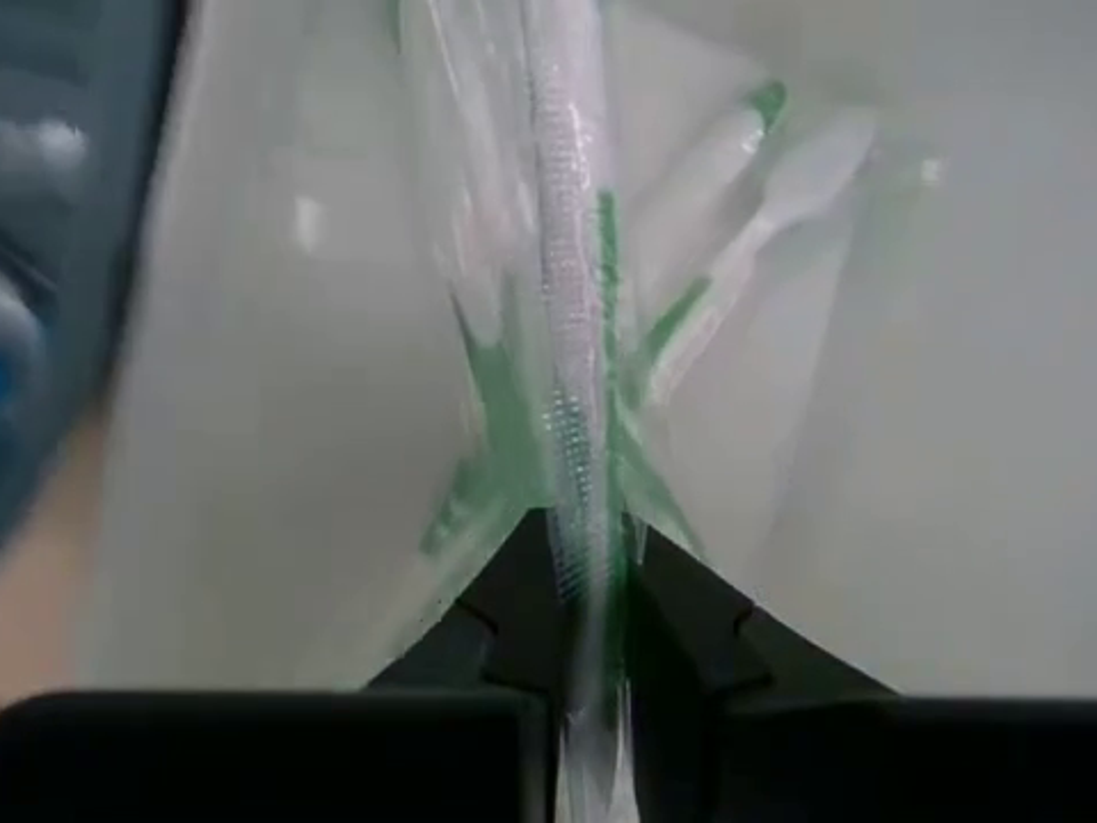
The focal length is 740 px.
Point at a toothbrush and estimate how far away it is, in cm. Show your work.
Pixel: (817, 172)
Edges: (657, 356), (870, 111)
Size in pixels = sqrt((870 - 657)^2 + (356 - 111)^2) = 325 px
Real size: about 6.5 cm
Distance = focal length * real size / size in pixels = 740 * 6.5 / 325 = 14.8 cm
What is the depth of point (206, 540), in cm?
14.5
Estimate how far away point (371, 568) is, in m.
0.152
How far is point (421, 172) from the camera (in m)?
0.145
